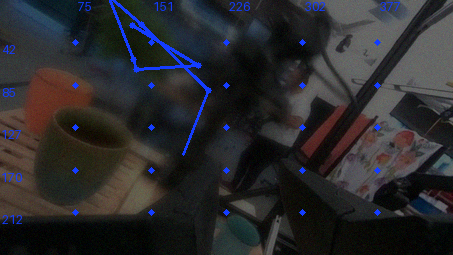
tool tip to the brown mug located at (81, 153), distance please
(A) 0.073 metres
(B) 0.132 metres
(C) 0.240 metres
C

